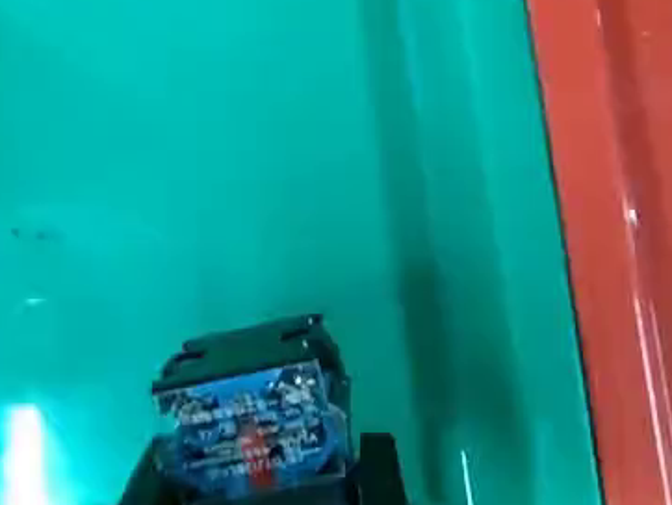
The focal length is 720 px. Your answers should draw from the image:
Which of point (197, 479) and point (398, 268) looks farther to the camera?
point (398, 268)

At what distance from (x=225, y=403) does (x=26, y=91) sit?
0.12 m

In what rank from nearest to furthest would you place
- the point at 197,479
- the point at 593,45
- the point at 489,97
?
the point at 197,479
the point at 489,97
the point at 593,45

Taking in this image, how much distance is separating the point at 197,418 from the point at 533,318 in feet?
0.25

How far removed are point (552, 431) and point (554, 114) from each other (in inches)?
3.00

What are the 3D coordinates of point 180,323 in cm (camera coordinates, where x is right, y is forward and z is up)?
(-4.1, 18.9, -1.9)

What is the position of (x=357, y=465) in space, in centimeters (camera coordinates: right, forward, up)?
(0.4, 14.0, -4.0)

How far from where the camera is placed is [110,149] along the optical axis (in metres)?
0.19

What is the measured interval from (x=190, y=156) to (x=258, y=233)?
28mm

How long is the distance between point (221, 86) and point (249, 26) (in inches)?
0.70

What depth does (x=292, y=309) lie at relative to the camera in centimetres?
18.7

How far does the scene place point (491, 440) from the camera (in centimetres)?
17.3

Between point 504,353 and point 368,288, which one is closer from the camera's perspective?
point 504,353

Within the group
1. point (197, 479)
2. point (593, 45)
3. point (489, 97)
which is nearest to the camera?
point (197, 479)

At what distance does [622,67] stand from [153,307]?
5.39 inches

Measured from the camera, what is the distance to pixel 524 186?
0.16m

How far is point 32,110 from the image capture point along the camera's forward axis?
0.19 m

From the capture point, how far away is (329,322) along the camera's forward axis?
0.612 ft

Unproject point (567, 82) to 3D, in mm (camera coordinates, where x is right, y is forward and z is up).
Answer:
(58, 180, 43)

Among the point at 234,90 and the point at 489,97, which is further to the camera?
the point at 234,90

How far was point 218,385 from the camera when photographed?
0.13 metres

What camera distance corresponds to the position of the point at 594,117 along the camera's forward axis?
0.592 ft

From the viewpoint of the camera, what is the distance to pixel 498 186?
0.16 metres
